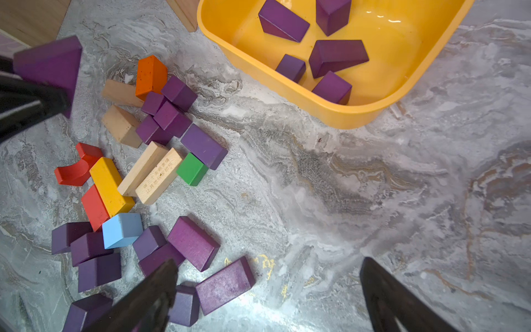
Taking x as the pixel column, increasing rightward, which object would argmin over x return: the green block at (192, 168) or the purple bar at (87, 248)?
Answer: the purple bar
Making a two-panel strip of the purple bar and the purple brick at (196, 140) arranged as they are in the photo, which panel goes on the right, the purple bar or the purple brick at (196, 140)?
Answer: the purple brick
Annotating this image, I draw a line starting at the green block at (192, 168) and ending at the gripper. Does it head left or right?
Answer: right
